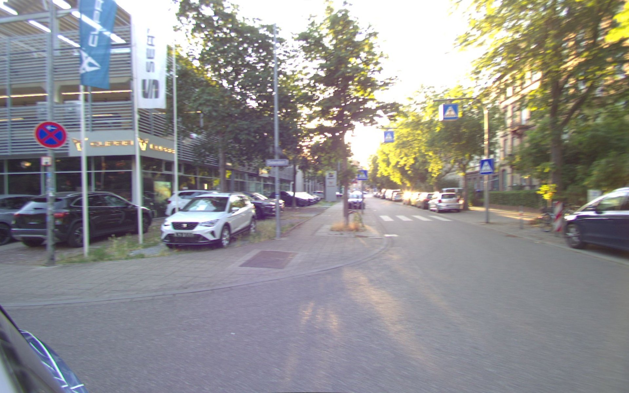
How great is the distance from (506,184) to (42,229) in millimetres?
44682

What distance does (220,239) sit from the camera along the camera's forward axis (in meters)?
8.85

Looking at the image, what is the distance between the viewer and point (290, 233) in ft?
41.5

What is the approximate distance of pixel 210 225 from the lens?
342 inches

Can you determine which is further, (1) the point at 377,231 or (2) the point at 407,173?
(2) the point at 407,173

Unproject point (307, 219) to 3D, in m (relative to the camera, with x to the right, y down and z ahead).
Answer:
(-0.13, 1.35, 18.93)

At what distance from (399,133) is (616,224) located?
27567mm

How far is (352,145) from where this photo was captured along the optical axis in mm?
13773

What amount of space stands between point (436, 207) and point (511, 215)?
5.27 m

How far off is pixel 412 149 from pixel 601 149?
18304mm

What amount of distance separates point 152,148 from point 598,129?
72.0ft

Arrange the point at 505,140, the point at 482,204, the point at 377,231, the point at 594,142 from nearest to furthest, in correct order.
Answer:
the point at 377,231 → the point at 594,142 → the point at 482,204 → the point at 505,140

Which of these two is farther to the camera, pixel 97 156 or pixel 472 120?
pixel 472 120

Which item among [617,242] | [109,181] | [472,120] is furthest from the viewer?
[109,181]

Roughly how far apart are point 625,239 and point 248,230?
9988 millimetres

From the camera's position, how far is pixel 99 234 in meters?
10.3

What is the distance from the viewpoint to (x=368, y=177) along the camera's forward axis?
2386cm

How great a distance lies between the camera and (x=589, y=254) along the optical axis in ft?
27.0

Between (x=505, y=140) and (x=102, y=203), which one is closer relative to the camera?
(x=102, y=203)

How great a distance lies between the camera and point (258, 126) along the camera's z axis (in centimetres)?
1163

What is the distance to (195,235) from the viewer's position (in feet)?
27.9

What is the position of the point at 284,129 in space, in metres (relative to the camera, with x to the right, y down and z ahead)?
(-0.99, -2.46, 12.64)

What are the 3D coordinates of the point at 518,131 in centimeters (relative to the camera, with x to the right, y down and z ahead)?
(2266, -675, 3544)
